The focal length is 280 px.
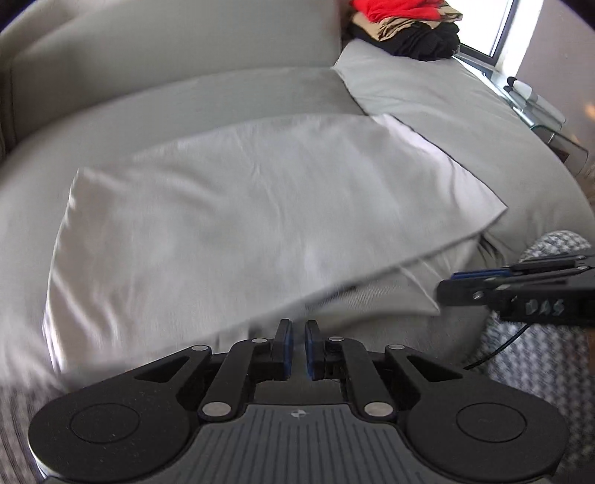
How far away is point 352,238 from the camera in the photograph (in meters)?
0.214

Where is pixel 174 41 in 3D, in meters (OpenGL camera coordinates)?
(-0.268, 0.469, -0.402)

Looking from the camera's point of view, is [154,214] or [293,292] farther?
[154,214]

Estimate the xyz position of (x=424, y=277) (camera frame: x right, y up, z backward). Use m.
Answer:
(0.096, -0.012, -0.199)

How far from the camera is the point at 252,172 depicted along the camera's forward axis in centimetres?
26.8

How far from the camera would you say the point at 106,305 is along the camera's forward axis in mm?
162

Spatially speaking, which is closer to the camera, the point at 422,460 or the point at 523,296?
the point at 422,460

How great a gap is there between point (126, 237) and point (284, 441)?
0.717 ft

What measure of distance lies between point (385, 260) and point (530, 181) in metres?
0.259

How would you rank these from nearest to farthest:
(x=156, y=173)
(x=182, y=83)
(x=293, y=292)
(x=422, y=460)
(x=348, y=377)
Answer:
(x=422, y=460) → (x=348, y=377) → (x=293, y=292) → (x=156, y=173) → (x=182, y=83)

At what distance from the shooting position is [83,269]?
17.5cm

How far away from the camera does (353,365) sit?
0.081 m

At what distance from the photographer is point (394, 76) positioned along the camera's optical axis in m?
0.399

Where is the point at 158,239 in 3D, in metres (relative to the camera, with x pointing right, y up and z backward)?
(-0.114, 0.018, -0.203)

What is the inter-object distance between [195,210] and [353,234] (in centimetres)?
13.7

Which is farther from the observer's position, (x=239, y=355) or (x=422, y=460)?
(x=239, y=355)

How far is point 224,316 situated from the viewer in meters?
0.167

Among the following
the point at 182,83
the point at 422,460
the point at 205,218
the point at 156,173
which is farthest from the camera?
the point at 182,83

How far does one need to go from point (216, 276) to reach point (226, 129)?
0.770 ft

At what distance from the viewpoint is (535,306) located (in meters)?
0.106

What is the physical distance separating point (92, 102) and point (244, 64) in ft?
1.194

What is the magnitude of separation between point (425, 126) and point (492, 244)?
20.1 centimetres

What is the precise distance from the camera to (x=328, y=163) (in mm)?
283
